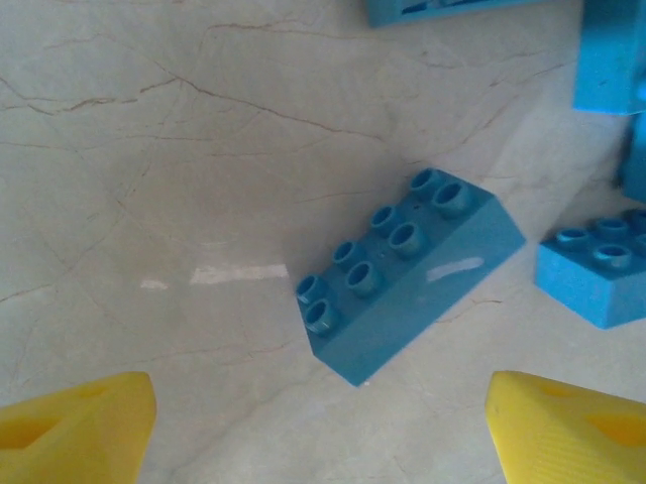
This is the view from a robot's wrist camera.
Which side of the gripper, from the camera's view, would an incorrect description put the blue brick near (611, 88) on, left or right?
Left
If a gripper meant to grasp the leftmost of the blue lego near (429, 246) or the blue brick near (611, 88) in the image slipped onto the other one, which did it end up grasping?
The blue brick
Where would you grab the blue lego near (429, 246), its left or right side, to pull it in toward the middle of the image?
Left
